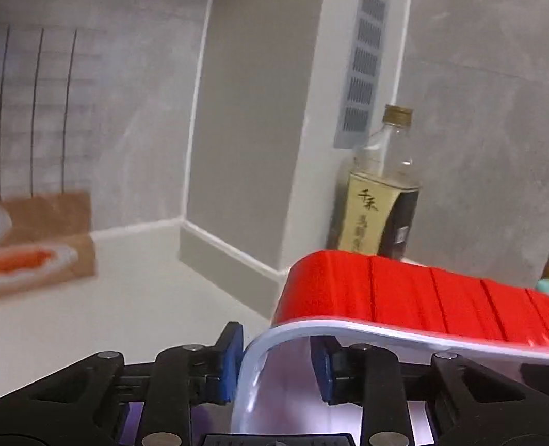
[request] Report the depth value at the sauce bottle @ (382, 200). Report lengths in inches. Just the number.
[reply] 16.4
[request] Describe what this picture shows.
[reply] Black gripper fingers hold the white rim of a container near a bright red ridged object, with a gold-capped bottle and grey walls behind.
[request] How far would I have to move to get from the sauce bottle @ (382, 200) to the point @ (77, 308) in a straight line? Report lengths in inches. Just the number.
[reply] 14.5
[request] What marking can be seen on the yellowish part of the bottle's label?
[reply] It has dark, vertically written East Asian characters.
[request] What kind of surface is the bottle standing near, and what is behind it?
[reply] A pale counter or ledge by a grey tiled wall
